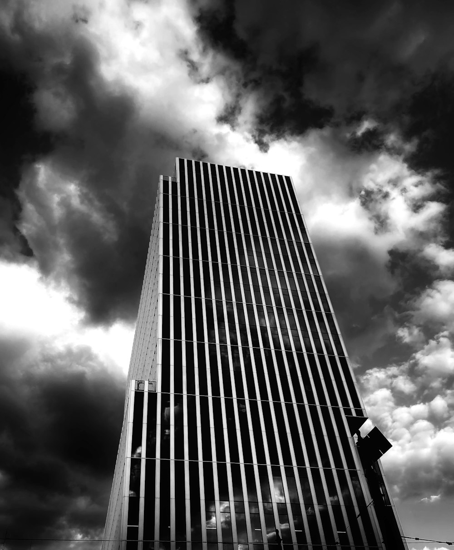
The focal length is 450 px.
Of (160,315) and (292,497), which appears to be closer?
(292,497)

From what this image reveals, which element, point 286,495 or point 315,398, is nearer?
point 286,495

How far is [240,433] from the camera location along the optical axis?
5469 cm

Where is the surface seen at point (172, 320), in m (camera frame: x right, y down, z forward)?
(-7.89, 6.61, 64.62)

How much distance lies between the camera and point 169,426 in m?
52.5

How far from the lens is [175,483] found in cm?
4797

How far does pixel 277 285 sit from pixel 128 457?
37.9 metres

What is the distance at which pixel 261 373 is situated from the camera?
62.2 meters

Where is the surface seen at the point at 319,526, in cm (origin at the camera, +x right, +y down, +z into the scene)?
(1003, 2730, 4866)

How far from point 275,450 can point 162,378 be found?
16.5 meters

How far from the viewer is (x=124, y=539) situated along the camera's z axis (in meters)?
43.0

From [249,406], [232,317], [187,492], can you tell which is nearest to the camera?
[187,492]

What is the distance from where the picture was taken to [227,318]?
223ft

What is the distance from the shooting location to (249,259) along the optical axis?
78.1m

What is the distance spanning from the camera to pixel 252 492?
49.6m

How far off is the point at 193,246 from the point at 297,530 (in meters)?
45.4

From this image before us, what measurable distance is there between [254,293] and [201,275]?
908 centimetres

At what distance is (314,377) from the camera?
211ft

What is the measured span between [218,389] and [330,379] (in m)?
17.1

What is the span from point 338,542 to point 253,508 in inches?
384

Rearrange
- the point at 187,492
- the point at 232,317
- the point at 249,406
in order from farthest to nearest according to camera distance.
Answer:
the point at 232,317 > the point at 249,406 > the point at 187,492

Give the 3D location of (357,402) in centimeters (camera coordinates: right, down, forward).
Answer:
(1824, 1789, 6288)

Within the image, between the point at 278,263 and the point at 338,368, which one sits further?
the point at 278,263
